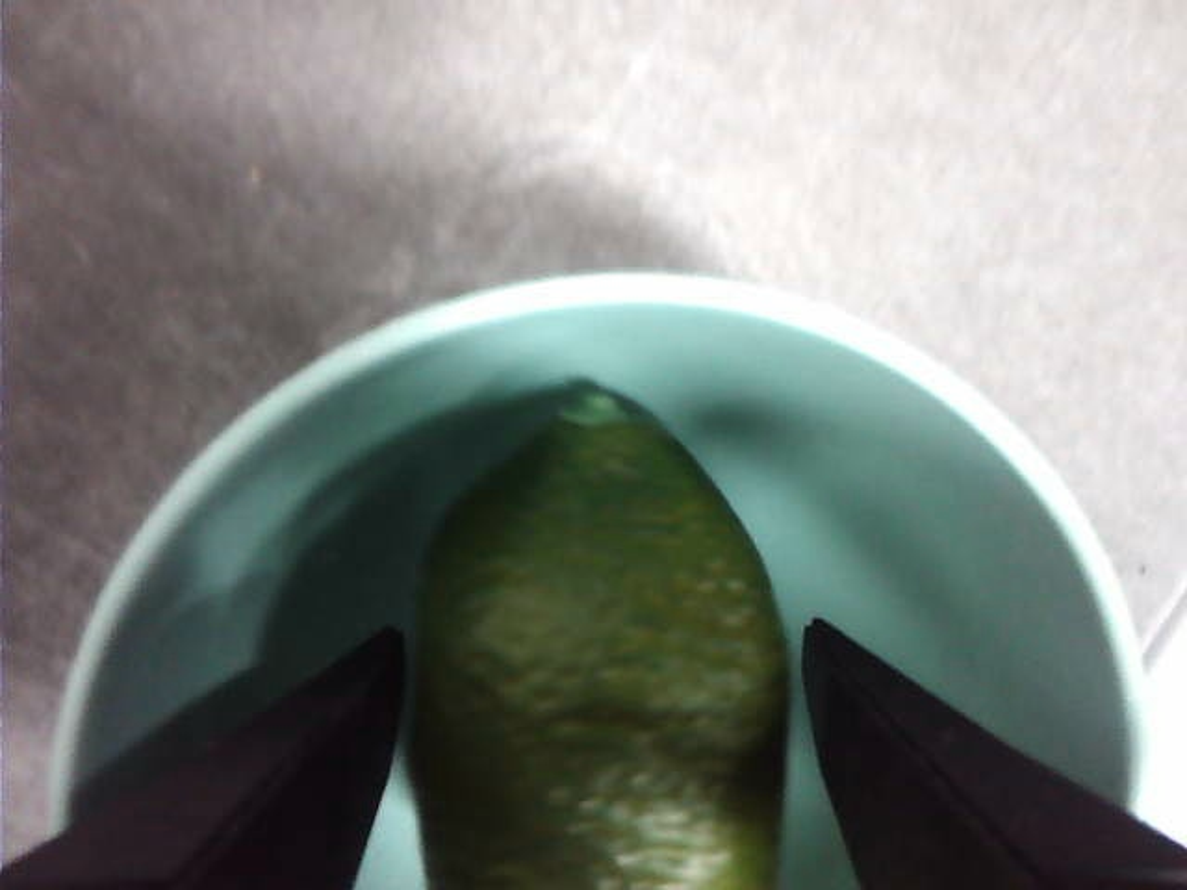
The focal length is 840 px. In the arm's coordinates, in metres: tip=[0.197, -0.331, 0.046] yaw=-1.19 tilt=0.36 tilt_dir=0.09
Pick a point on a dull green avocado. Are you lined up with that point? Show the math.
Dull green avocado: at (594, 649)
Spot straight below the gripper: (614, 648)
Gap right in the picture ≈ -0.006 m
Gap up in the picture ≈ 0.007 m
Picture right, in the arm's axes = (cos(yaw), sin(yaw)) = (cos(-1.19), sin(-1.19)) = (0.372, -0.928)
Picture up, in the arm's axes = (-sin(yaw), cos(yaw)) = (0.928, 0.372)
Move = gap right × picture right + gap up × picture up = -0.006 × (0.372, -0.928) + 0.007 × (0.928, 0.372) = (0.004, 0.008) m
Target = tip + move = (0.197, -0.331) + (0.004, 0.008) = (0.201, -0.323) m
Distance to move = √(0.004² + 0.008²) = 0.009 m
Lined up (within 0.02 m)? 0.009 < 0.02, so yes
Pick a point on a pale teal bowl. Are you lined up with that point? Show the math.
Pale teal bowl: at (928, 521)
Spot straight below the gripper: (614, 648)
Gap right in the picture ≈ 0.042 m
Gap up in the picture ≈ 0.019 m
Picture right, in the arm's axes = (cos(yaw), sin(yaw)) = (cos(-1.19), sin(-1.19)) = (0.372, -0.928)
Picture up, in the arm's axes = (-sin(yaw), cos(yaw)) = (0.928, 0.372)
Move = gap right × picture right + gap up × picture up = 0.042 × (0.372, -0.928) + 0.019 × (0.928, 0.372) = (0.033, -0.032) m
Target = tip + move = (0.197, -0.331) + (0.033, -0.032) = (0.230, -0.363) m
Distance to move = √(0.033² + (-0.032)²) = 0.046 m
Lined up (within 0.02 m)? 0.046 ≥ 0.02, so no
